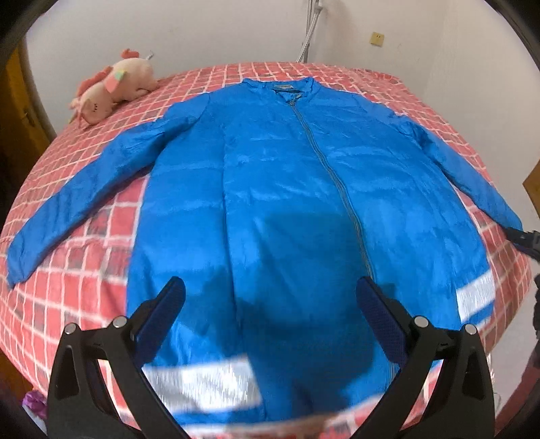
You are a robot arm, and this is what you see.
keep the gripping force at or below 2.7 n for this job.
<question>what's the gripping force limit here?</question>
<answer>the gripping force limit is 2.7 n.</answer>
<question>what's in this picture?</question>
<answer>a blue long-sleeved zip jacket is spread out on a bed with a red and white patterned cover, with black gripper fingers in the foreground and a pink and orange plush toy near the back.</answer>
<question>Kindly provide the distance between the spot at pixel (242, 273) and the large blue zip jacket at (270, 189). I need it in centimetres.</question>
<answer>9.2</answer>
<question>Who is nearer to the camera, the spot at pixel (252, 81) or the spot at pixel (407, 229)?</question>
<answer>spot at pixel (407, 229)</answer>
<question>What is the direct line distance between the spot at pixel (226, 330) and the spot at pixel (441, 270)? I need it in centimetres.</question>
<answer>22.9</answer>
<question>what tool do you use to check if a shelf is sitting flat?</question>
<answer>a spirit level</answer>
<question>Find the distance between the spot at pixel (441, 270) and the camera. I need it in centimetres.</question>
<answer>17.0</answer>
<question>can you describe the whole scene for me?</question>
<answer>a blue jacket with a long front zip lies spread out with its sleeves out to the sides on a red and white patterned bedcover. a pink and orange soft toy sits at the back left, in front of a pale wall. two dark gripper fingers reach in from the bottom, and part of a hand or another gripper shows at the right edge.</answer>
